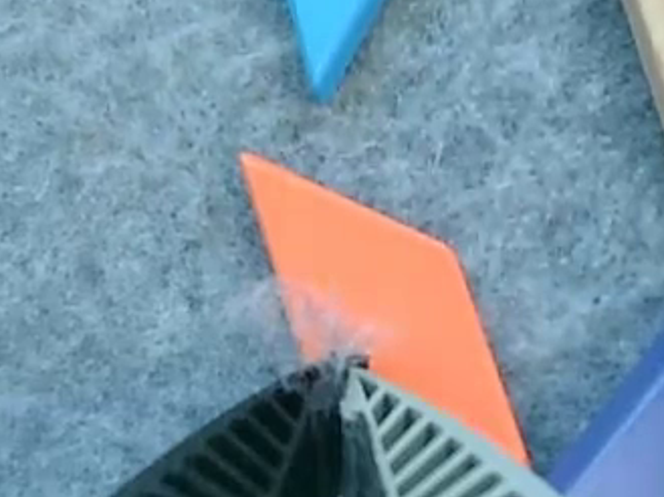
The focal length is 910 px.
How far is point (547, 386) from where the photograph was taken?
13.1 centimetres

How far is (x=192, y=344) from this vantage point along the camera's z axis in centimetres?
14.2

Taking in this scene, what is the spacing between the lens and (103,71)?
0.149 metres

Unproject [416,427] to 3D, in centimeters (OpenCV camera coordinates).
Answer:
(1.0, 2.1, 10.6)

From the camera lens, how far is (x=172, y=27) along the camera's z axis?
0.482 ft

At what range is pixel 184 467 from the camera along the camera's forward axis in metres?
0.103

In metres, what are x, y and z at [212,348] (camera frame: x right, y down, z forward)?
(-0.018, 0.015, 0.142)

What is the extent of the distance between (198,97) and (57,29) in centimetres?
2.7

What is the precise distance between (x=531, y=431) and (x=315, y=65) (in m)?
0.062

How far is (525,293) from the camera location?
0.434ft

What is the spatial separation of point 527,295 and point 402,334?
20mm

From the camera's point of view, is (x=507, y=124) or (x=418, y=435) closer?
(x=418, y=435)

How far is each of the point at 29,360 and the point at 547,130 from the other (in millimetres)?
88

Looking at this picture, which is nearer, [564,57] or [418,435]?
[418,435]

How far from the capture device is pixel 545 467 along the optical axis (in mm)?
130

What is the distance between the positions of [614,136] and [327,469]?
63 mm

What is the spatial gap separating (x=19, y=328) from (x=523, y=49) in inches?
3.55

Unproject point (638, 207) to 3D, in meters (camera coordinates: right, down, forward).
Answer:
(0.044, -0.006, 0.130)

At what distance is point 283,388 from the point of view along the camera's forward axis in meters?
0.121

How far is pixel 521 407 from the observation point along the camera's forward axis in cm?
13.1

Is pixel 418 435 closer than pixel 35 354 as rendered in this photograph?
Yes
